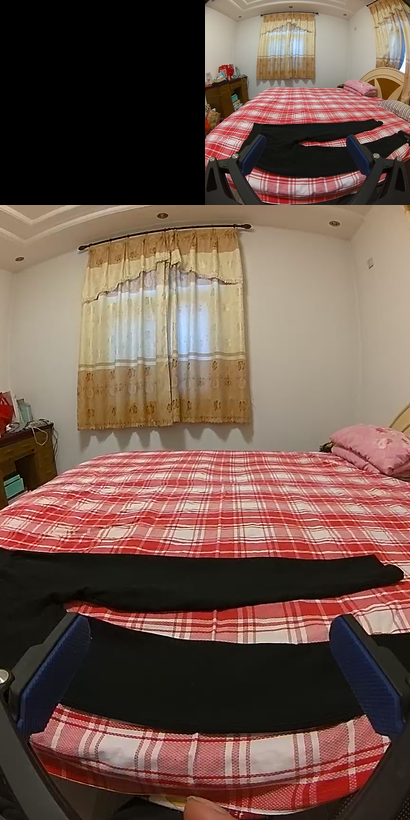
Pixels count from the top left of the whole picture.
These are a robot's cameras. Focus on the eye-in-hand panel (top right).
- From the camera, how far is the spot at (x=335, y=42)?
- 212 cm
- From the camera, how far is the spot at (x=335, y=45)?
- 214 cm
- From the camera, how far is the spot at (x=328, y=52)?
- 220 cm
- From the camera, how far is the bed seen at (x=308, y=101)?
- 95 cm
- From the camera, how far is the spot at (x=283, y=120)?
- 56 cm
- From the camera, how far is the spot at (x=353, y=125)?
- 53 cm
